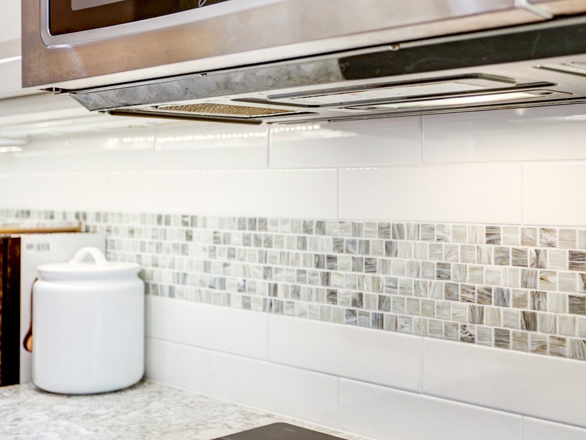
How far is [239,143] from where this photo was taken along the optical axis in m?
1.33

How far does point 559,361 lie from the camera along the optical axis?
3.01ft

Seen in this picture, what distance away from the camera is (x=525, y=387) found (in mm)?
950

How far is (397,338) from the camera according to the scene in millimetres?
1092

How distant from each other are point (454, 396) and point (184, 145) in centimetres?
70

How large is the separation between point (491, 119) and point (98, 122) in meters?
0.76

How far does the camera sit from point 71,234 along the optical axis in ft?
5.06

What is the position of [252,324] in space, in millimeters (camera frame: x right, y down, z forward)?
(-69, 179, 1318)

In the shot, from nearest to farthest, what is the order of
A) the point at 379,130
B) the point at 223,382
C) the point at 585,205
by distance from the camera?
the point at 585,205
the point at 379,130
the point at 223,382

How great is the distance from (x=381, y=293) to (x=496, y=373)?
8.3 inches

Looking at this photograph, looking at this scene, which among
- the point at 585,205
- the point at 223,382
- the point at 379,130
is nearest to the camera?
the point at 585,205

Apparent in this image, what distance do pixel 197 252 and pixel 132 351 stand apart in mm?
222

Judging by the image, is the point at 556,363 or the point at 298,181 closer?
the point at 556,363

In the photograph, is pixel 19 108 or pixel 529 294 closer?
pixel 529 294

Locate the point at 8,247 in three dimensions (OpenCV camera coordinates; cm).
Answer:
(-53, 5, 146)

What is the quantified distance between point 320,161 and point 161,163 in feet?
1.34

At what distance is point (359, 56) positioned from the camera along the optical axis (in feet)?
2.23

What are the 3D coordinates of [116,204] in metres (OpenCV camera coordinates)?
(-0.36, -0.03, 1.58)

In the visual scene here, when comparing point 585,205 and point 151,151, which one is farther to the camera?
point 151,151

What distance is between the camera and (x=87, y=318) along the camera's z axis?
1374 millimetres

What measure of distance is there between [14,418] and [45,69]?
23.9 inches

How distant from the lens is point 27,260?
1.48 m

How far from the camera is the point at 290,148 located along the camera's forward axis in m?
1.24
